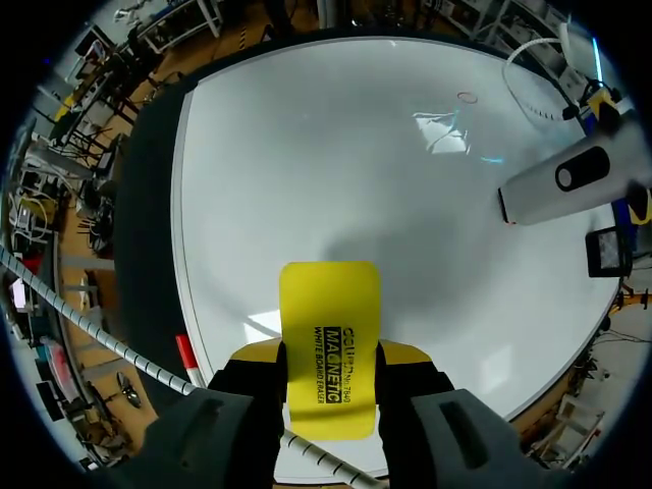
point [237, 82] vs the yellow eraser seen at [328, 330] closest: the yellow eraser seen at [328, 330]
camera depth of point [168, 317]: 174 millimetres
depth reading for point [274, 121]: 190 millimetres
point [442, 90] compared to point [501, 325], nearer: point [501, 325]
